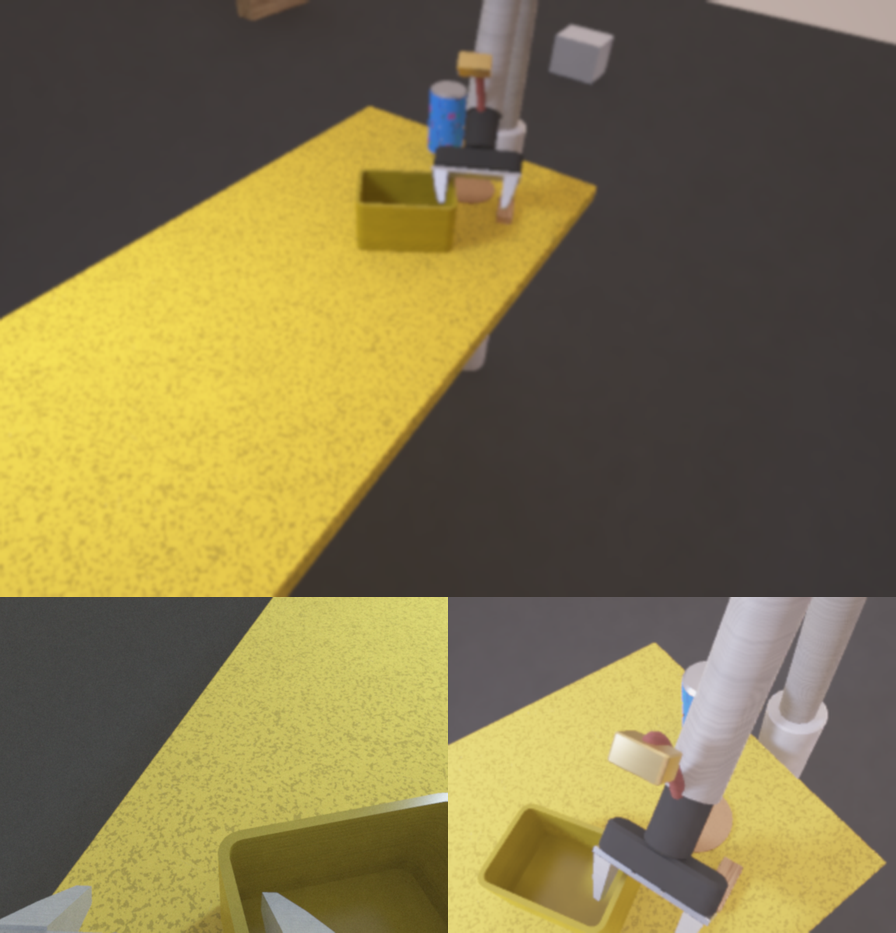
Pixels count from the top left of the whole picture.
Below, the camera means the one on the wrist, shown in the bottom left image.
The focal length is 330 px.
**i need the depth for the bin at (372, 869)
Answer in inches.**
approx. 10in

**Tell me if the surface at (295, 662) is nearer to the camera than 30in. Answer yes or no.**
yes

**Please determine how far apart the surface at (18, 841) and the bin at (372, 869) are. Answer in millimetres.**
approx. 1161mm

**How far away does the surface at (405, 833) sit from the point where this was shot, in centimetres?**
approx. 21cm

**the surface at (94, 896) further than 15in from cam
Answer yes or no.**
no

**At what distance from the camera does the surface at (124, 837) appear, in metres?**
approx. 0.27m

